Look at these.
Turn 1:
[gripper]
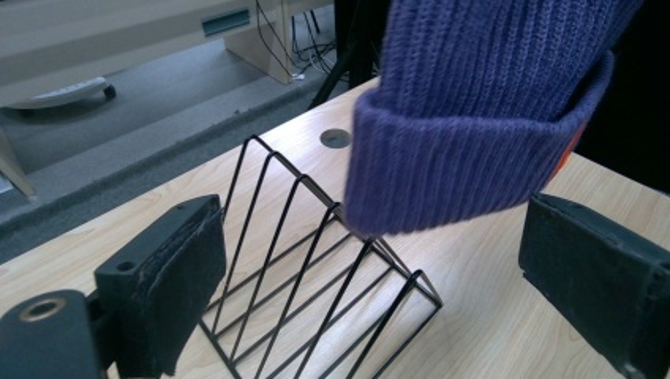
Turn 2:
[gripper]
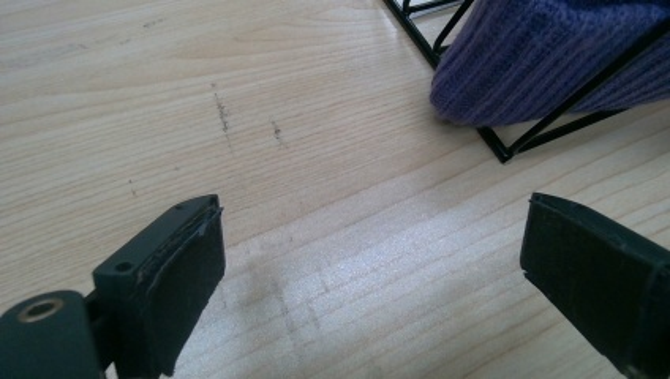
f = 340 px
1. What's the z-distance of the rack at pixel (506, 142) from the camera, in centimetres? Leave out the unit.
15.1
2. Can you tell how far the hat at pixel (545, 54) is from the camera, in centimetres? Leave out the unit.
10.3
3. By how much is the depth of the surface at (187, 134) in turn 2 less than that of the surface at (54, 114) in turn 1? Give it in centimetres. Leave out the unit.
137.2
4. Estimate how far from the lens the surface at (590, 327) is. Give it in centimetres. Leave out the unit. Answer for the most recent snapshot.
7.3
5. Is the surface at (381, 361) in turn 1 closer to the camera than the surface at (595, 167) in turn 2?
no
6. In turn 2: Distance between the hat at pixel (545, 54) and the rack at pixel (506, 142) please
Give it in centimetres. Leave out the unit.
5.4
